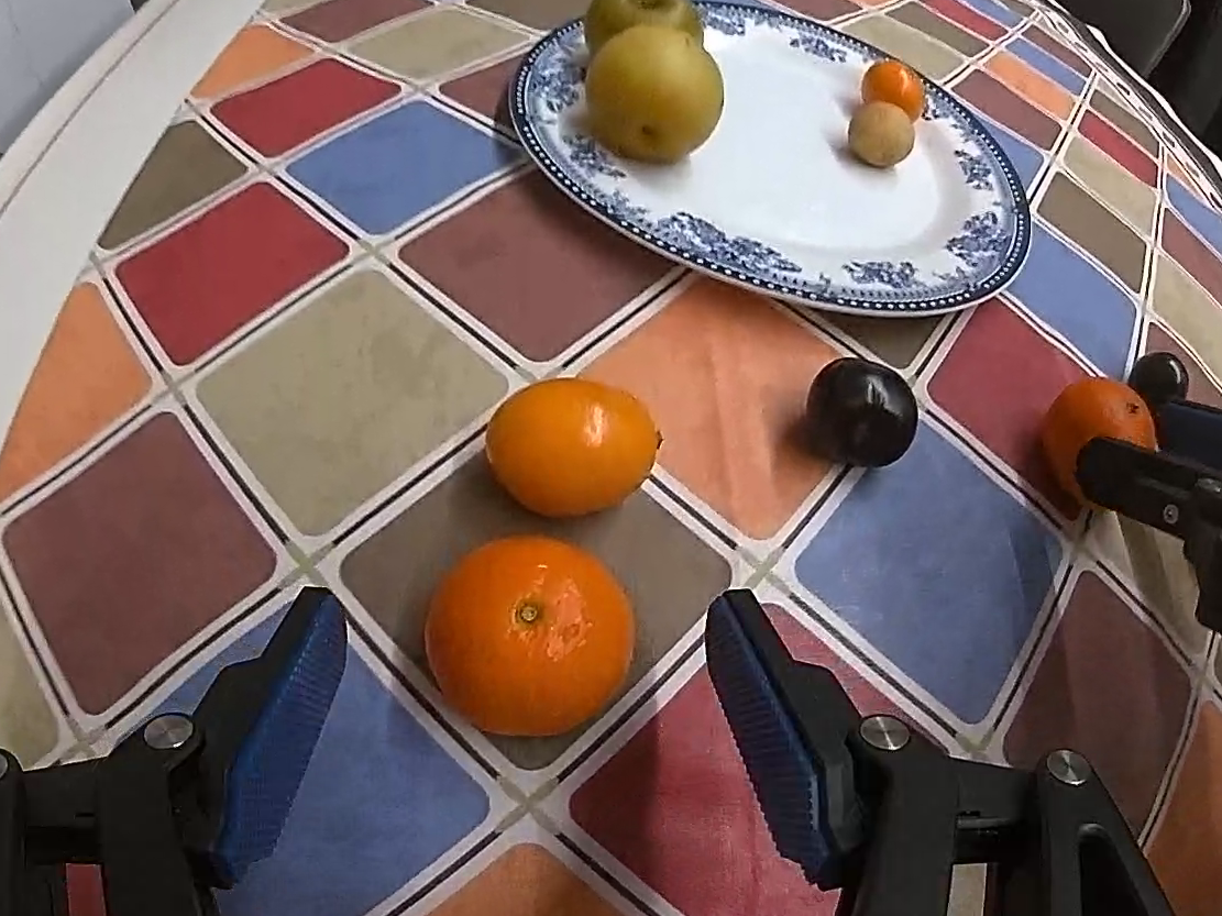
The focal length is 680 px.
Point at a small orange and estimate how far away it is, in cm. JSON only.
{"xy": [530, 620], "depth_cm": 11.5}
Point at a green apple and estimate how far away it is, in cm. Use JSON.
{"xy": [634, 4], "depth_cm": 22.5}
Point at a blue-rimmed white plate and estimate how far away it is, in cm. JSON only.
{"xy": [768, 208], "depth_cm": 21.6}
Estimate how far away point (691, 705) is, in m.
0.14
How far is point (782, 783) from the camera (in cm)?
7.7
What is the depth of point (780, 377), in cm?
18.2
